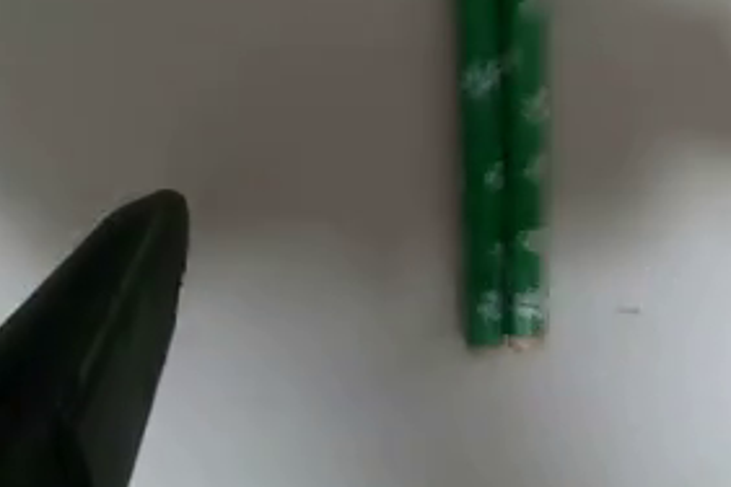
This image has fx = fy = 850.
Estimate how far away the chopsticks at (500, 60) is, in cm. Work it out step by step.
Physical span: about 1.6 cm
Opposite edges: (458, 62), (549, 59)
Span in pixels = sqrt((549 - 458)^2 + (62 - 59)^2) = 91 px
Distance = focal length * physical span / span in pixels = 850 * 1.6 / 91 = 14.9 cm
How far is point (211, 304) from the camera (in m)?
0.160
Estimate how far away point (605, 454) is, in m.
0.183
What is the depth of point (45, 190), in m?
0.150
